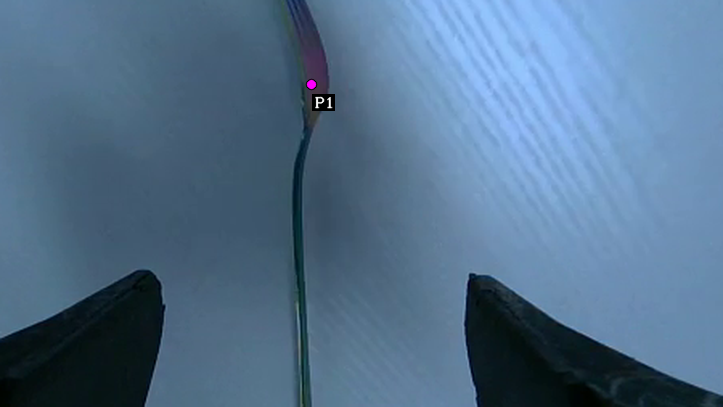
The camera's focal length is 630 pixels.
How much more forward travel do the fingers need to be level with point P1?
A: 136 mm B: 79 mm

B

